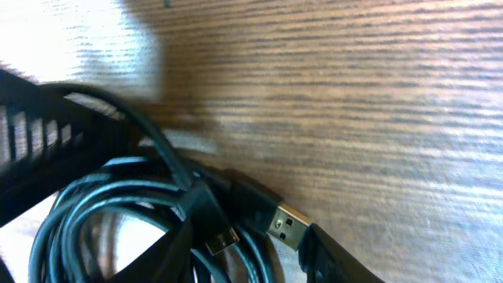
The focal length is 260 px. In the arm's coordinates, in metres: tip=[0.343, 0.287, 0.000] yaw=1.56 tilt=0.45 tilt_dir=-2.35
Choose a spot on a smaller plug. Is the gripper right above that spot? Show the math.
Smaller plug: at (222, 240)
Spot straight below the gripper: (252, 228)
Offset right in the picture ~ -0.010 m
Offset up in the picture ~ -0.003 m
Picture right, in the arm's axes = (cos(yaw), sin(yaw)) = (cos(1.56), sin(1.56)) = (0.011, 1.000)
Picture up, in the arm's axes = (-sin(yaw), cos(yaw)) = (-1.000, 0.011)
Move = offset right * picture right + offset up * picture up = -0.010 * (0.011, 1.000) + (-0.003) * (-1.000, 0.011) = (0.003, -0.010) m
Target = tip + move = (0.343, 0.287) + (0.003, -0.010) = (0.346, 0.277) m
Distance to move = sqrt(0.003**2 + (-0.010)**2) = 0.010 m
Lined up (within 0.02 m)? 0.010 < 0.02, so yes
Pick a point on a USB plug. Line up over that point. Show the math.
USB plug: at (284, 224)
Spot straight below the gripper: (252, 228)
Offset right in the picture ~ 0.012 m
Offset up in the picture ~ 0.003 m
Picture right, in the arm's axes = (cos(yaw), sin(yaw)) = (cos(1.56), sin(1.56)) = (0.011, 1.000)
Picture up, in the arm's axes = (-sin(yaw), cos(yaw)) = (-1.000, 0.011)
Move = offset right * picture right + offset up * picture up = 0.012 * (0.011, 1.000) + 0.003 * (-1.000, 0.011) = (-0.003, 0.012) m
Target = tip + move = (0.343, 0.287) + (-0.003, 0.012) = (0.340, 0.299) m
Distance to move = sqrt((-0.003)**2 + 0.012**2) = 0.012 m
Lined up before moving (within 0.02 m)? 0.012 < 0.02, so yes
